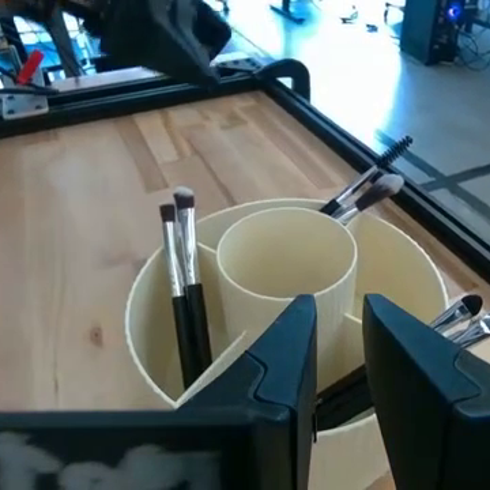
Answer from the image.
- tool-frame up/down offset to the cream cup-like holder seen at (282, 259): down by 1.3 in
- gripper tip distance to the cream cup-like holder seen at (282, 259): 4.6 in
